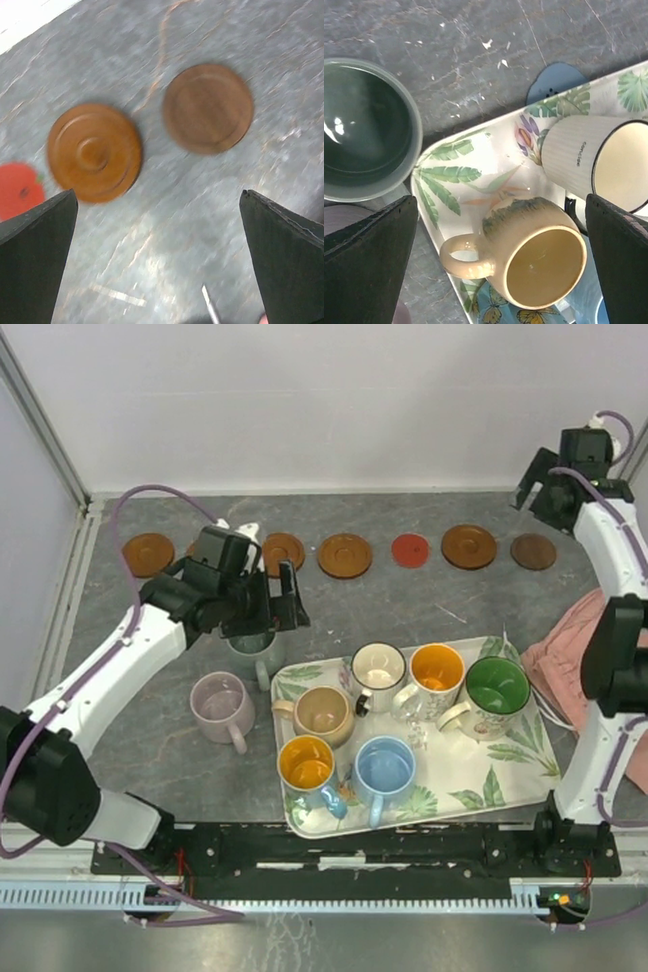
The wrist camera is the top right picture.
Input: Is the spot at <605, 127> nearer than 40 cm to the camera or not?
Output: yep
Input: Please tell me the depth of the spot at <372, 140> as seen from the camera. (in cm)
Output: The spot at <372, 140> lies at roughly 27.2 cm from the camera.
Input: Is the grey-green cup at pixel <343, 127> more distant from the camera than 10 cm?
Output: yep
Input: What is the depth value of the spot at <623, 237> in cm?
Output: The spot at <623, 237> is at a depth of 9.8 cm.
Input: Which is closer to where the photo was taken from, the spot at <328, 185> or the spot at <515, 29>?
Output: In the depth comparison of the spot at <328, 185> and the spot at <515, 29>, the closer one is the spot at <328, 185>.
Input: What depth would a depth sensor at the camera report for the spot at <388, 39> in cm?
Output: The spot at <388, 39> appears at a camera distance of 25.8 cm.
